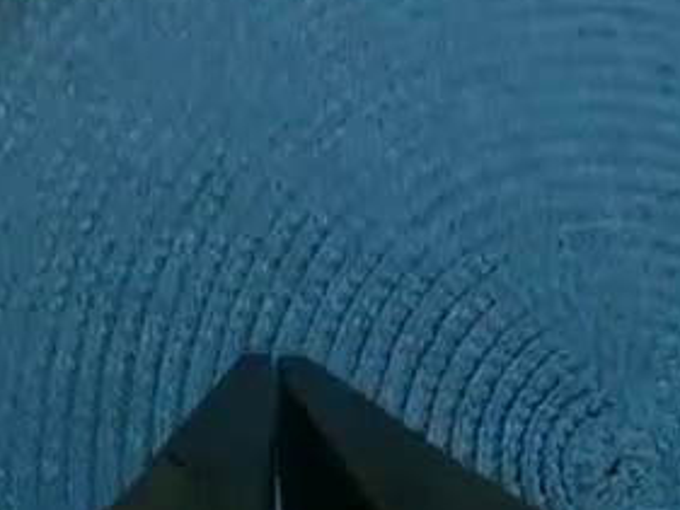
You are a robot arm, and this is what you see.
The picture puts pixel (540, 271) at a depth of 16 centimetres.
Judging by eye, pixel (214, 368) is 14 centimetres from the camera.
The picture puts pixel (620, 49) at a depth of 17 centimetres.
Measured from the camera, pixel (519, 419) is 16 centimetres away.
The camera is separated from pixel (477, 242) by 16 centimetres.
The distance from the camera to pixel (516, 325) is 16 centimetres.
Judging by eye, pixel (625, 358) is 17 centimetres from the camera.
